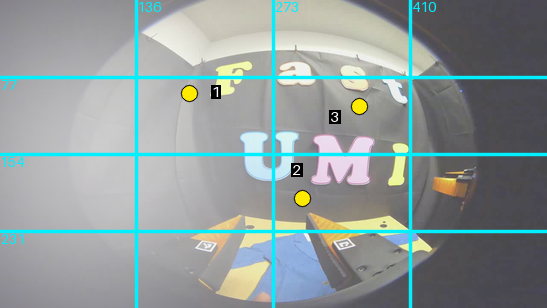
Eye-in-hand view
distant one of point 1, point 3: point 1
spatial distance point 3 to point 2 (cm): 73
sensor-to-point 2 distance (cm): 78
